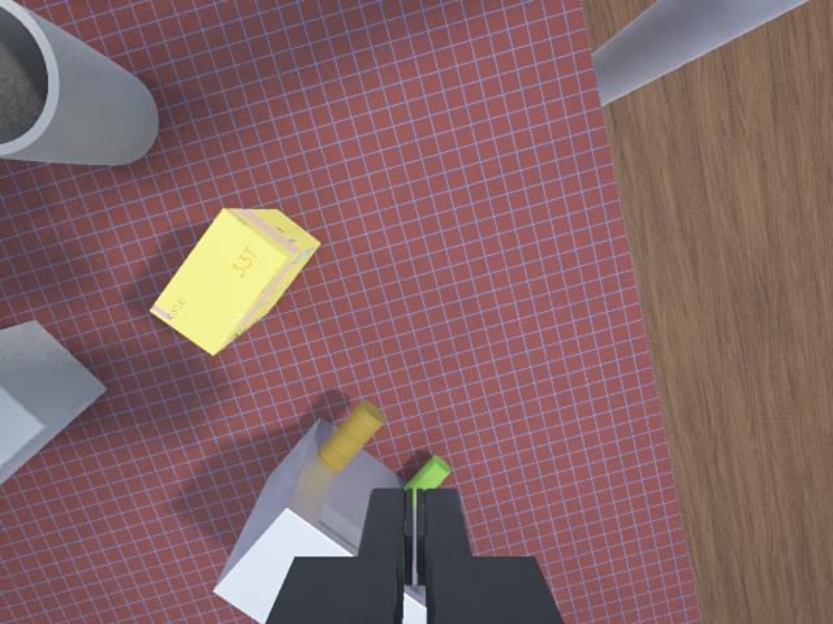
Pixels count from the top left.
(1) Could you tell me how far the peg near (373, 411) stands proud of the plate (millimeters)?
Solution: 40
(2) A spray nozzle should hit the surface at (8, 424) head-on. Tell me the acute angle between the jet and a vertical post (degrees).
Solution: 0
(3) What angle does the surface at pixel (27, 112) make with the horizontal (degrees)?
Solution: 87
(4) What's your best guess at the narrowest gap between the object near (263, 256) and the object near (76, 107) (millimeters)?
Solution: 76
